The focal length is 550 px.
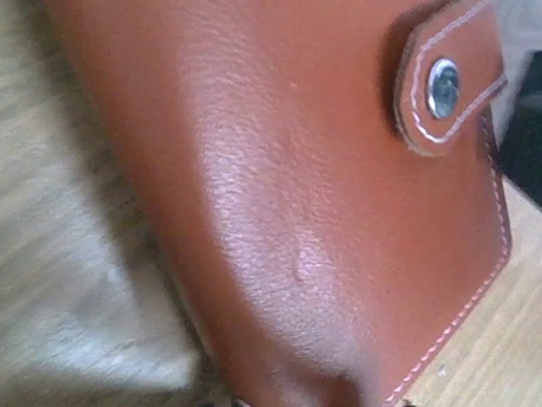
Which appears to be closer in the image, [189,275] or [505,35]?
[189,275]

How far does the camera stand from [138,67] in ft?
0.21

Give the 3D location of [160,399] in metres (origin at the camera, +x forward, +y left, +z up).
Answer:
(0.089, 0.018, -0.032)

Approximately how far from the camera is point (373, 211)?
0.292ft

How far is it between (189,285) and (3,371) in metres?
0.03

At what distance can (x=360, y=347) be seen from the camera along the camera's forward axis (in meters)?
0.09

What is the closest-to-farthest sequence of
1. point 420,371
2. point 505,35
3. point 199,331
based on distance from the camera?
point 199,331 → point 420,371 → point 505,35

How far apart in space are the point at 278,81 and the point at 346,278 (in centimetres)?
3.3

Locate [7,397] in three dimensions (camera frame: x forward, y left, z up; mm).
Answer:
(73, 35, -26)

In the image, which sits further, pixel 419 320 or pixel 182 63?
pixel 419 320

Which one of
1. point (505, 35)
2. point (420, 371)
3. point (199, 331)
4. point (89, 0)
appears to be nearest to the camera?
point (89, 0)

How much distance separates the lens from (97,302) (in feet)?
0.26

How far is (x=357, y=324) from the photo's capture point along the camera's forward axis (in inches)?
3.56

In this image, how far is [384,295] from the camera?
0.09m

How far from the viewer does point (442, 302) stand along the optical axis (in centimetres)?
10.6

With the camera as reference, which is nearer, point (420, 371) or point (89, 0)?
point (89, 0)

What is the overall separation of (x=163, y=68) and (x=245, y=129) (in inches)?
0.51

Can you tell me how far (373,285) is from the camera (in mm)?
92

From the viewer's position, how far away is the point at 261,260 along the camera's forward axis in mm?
77

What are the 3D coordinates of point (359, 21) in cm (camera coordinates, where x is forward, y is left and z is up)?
(8.2, -1.3, 2.7)

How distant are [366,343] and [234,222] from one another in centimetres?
3.6
